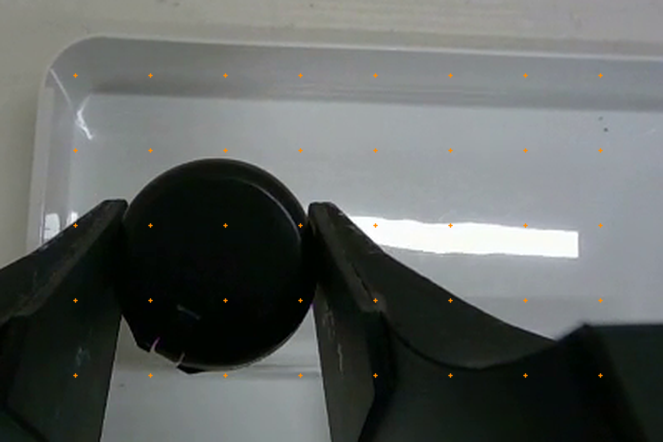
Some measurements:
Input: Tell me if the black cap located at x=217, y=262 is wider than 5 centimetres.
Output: No.
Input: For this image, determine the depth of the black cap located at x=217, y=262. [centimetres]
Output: Approximately 13 centimetres.
